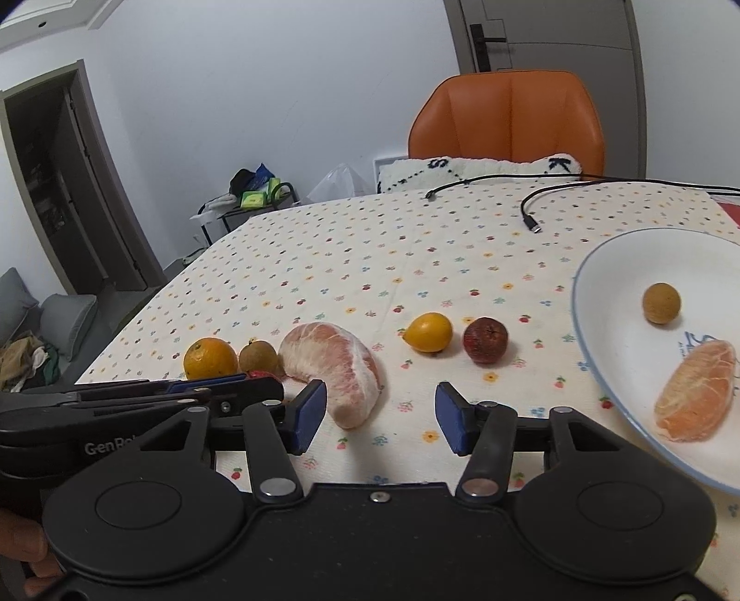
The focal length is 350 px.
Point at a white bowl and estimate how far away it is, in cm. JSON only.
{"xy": [633, 355], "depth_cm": 15.5}
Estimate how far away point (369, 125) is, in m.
1.549
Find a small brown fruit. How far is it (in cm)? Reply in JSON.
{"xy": [661, 301], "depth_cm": 15.3}
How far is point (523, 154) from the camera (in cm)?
70.5
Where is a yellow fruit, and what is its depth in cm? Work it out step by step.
Position in the image: (430, 332)
Opposite edges: (416, 350), (444, 315)
Span in pixels = √((444 - 416)² + (350 - 315)²) = 45 px
True span ≈ 2.7 cm
Distance from the camera = focal length · true span / span in pixels = 350 · 2.7 / 45 = 21.0 cm
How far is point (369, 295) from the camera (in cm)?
27.4
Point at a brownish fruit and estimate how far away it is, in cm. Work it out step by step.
Position in the image: (486, 336)
Opposite edges: (467, 354), (505, 327)
Span in pixels = √((505 - 467)² + (354 - 327)²) = 47 px
True span ≈ 2.6 cm
Distance from the camera = focal length · true span / span in pixels = 350 · 2.6 / 47 = 19.4 cm
